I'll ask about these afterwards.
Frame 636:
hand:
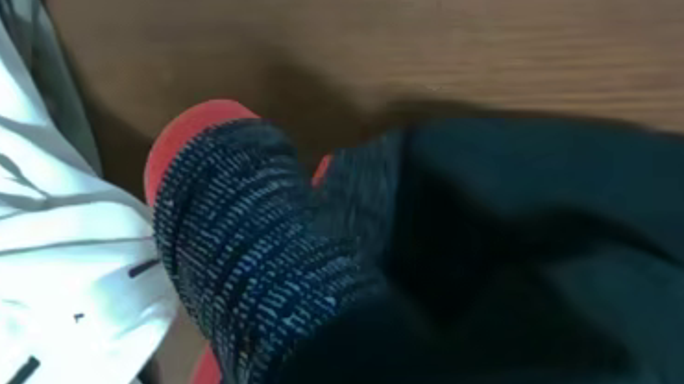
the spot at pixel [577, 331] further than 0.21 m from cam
Yes

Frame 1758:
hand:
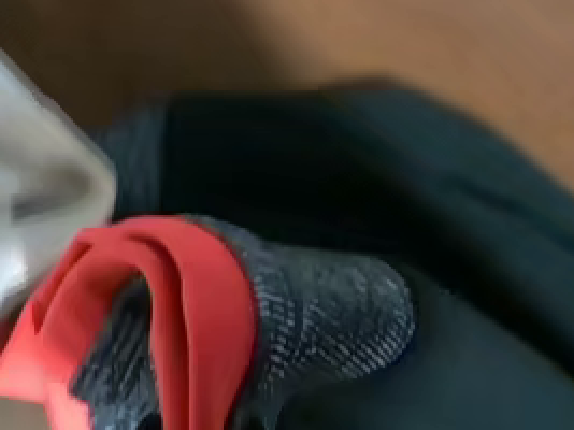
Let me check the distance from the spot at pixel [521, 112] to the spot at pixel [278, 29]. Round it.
0.13 m

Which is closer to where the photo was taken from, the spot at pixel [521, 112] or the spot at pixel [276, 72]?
The spot at pixel [276, 72]

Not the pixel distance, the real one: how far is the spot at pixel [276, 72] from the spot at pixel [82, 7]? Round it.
0.08 m

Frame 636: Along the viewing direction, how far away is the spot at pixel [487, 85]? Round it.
0.34 m

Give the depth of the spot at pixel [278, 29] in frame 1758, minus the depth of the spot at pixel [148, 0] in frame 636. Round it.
-0.05 m

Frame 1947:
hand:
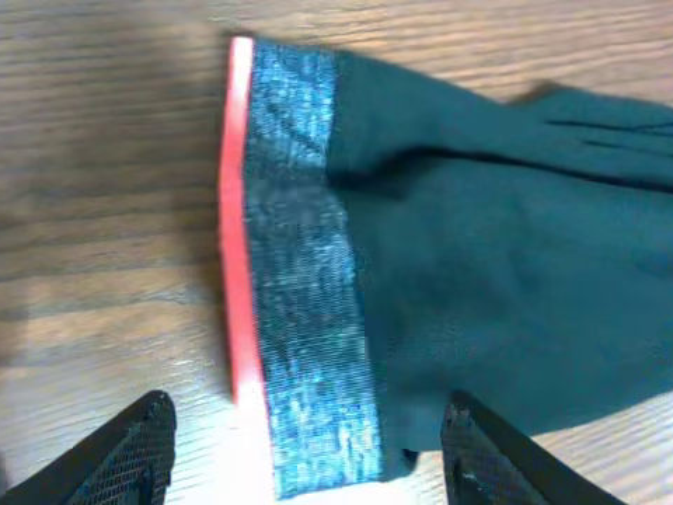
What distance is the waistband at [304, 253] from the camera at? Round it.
0.19 m

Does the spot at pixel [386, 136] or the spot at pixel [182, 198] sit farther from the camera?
The spot at pixel [386, 136]

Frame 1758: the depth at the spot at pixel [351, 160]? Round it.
0.28 m

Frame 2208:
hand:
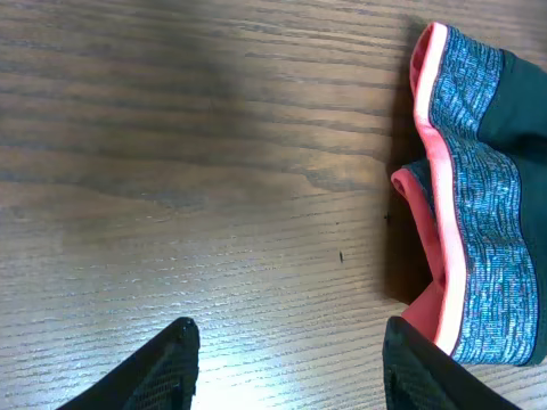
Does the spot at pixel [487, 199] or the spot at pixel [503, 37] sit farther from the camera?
The spot at pixel [503, 37]

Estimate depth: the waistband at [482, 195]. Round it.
0.17 m

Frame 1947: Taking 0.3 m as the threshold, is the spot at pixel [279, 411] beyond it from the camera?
No

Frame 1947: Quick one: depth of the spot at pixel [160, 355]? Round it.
0.19 m

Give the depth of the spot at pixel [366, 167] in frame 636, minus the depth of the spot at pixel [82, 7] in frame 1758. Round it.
0.07 m

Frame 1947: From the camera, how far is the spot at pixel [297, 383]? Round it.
0.18 m

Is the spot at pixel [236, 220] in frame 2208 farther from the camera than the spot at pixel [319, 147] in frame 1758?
No

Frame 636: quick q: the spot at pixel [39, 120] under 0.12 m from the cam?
No

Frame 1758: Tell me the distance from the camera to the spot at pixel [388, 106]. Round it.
0.30 m

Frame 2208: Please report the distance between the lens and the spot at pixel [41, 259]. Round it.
0.16 m

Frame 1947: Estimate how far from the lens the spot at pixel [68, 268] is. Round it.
0.18 m

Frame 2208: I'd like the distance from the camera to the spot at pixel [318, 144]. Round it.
0.21 m

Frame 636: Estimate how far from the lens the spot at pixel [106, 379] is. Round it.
0.20 m

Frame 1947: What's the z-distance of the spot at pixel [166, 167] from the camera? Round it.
0.20 m

